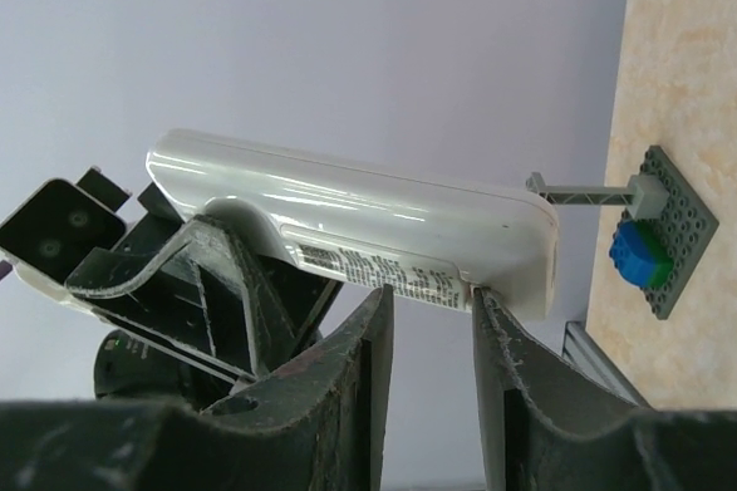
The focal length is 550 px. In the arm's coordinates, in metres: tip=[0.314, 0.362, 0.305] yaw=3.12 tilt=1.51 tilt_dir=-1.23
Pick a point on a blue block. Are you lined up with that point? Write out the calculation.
Blue block: pixel (634, 255)
Going straight down, the gripper lands at: (434, 295)
Offset right in the picture ≈ -0.323 m, after correcting for the viewing angle (in raw pixels, the point is right of the landing spot)
Offset up in the picture ≈ 0.111 m
Picture right, in the arm's axes = (cos(yaw), sin(yaw)) = (cos(3.12), sin(3.12)) = (-1.000, 0.022)
Picture up, in the arm's axes = (-sin(yaw), cos(yaw)) = (-0.022, -1.000)
Move = offset right × picture right + offset up × picture up = -0.323 × (-1.000, 0.022) + 0.111 × (-0.022, -1.000) = (0.321, -0.118) m
Target = tip + move = (0.314, 0.362) + (0.321, -0.118) = (0.635, 0.244) m
Length of the move = √(0.321² + (-0.118)²) = 0.342 m
Lined up (within 0.02 m)? 0.342 ≥ 0.02, so no
